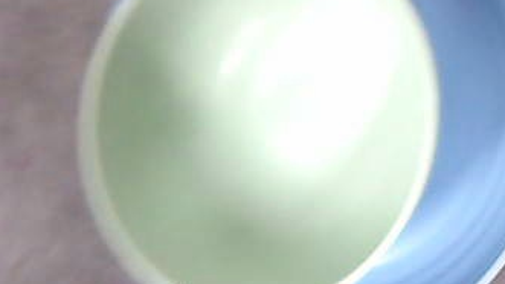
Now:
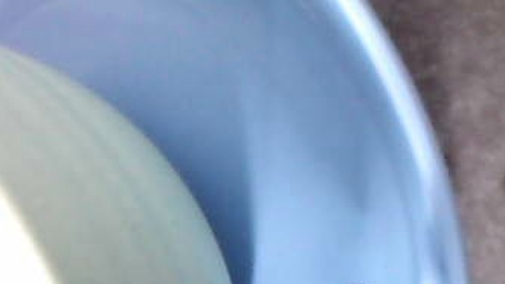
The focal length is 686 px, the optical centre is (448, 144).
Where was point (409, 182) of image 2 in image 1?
out of view
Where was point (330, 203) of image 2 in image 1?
[476, 65]
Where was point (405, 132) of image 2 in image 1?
out of view
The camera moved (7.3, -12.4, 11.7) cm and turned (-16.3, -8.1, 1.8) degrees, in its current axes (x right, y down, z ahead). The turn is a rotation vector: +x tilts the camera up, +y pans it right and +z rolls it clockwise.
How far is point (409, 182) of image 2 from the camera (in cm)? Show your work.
Same point in image 1: out of view, so can't triangulate
Depth by eye ≈ 13.2 cm
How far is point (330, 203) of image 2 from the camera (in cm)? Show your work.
Same point in image 1: (476, 65)
Lens distortion: small
With the camera's turn undone = (476, 65) rotated by (16.3, 8.1, -1.8) degrees = (575, -151)
Disparity in y = -151 - 203 = -354 px
Pixels from centre = -151 - 144 = -295 px
Depth = (focal length * move down - pixels from centre * move ahead) / disparity = (686 * (-12.4) - (-295) * 11.7) / (-354) = (-8506.4 - (-3451.5)) / (-354) = -5054.9 / (-354) = 14.3 cm
